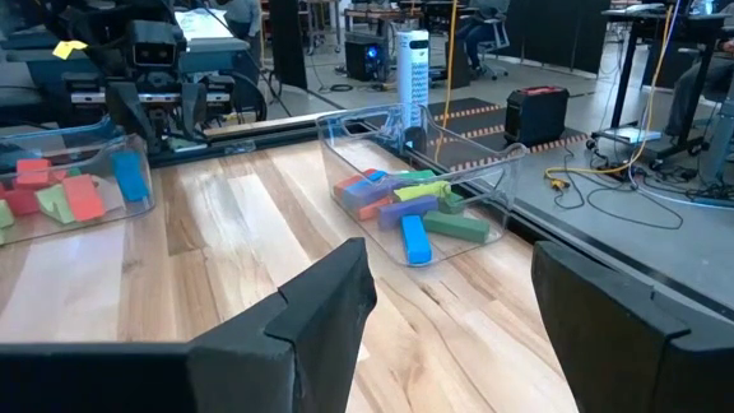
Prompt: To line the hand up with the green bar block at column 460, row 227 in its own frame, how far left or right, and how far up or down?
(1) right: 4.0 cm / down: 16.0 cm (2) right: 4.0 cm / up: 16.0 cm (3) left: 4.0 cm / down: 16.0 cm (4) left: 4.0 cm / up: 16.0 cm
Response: 1

